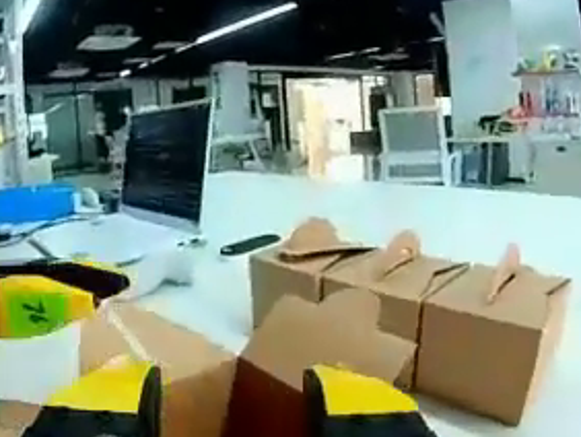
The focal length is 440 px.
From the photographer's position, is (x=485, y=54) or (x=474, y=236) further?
(x=485, y=54)

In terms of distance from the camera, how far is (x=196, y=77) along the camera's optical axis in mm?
5319

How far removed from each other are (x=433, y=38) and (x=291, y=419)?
579.3 cm

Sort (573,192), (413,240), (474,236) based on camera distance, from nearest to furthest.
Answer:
(413,240) < (474,236) < (573,192)

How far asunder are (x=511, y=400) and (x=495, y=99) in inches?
194.44

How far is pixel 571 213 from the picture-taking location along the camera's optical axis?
762 millimetres

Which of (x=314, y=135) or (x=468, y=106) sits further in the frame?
(x=314, y=135)

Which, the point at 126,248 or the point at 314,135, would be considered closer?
the point at 126,248

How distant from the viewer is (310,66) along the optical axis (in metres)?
5.364

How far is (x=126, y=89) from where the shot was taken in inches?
203.78

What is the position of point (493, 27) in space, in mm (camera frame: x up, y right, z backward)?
(2079, 2410, -4275)

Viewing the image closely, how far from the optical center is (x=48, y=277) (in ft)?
0.671

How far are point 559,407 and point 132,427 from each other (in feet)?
1.056

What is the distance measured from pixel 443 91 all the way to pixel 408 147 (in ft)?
9.586

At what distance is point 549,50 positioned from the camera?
3.066 meters

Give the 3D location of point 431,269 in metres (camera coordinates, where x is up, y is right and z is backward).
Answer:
(-0.044, 0.118, -0.351)

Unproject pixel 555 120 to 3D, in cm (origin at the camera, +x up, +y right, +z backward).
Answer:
(70.0, 215.6, -297.2)

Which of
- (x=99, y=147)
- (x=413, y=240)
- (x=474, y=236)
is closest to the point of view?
(x=413, y=240)

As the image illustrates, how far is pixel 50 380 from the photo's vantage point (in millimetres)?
335

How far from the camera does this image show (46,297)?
15.9 centimetres

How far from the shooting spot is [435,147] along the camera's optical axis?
2668 millimetres

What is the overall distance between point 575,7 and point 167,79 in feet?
15.690

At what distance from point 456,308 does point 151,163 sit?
2.437 ft
